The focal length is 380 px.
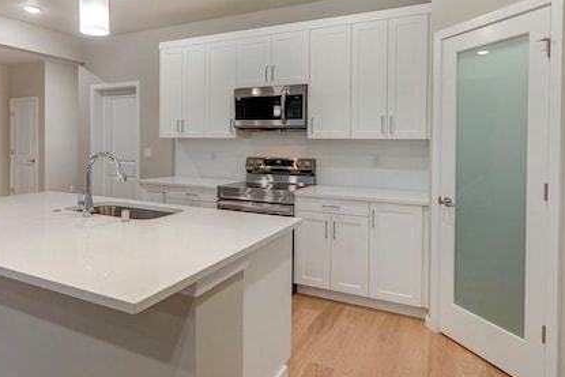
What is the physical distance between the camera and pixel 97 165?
17.0 ft

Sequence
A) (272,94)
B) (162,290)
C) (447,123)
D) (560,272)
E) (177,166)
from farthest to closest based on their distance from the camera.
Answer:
(177,166)
(272,94)
(447,123)
(560,272)
(162,290)

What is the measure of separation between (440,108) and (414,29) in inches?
30.4

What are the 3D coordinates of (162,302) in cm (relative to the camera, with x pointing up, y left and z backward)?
(-41, 44, -139)

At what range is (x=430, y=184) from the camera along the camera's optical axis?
9.41 feet

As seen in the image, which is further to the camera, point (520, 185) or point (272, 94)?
point (272, 94)

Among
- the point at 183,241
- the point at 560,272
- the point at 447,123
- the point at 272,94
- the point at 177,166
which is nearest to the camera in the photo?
the point at 183,241

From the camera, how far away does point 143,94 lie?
186 inches

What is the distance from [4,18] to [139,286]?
458 centimetres

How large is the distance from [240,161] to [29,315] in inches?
111

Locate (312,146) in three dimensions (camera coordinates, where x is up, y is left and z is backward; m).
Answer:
(0.45, -0.29, -3.89)

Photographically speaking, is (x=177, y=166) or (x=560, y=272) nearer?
(x=560, y=272)

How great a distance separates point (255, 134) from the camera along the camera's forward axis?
4118 mm

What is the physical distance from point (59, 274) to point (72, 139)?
6198 mm

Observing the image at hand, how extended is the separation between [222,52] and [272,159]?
49.9 inches

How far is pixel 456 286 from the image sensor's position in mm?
2783

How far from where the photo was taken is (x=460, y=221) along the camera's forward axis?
2.70 m

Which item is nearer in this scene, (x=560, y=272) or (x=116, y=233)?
(x=116, y=233)

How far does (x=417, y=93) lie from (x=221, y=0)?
7.05 ft

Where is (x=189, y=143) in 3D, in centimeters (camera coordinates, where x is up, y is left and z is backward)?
(57, 116, -456)

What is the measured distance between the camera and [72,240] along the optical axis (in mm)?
1599

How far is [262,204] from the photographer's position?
136 inches

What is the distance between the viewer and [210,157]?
4.47 m
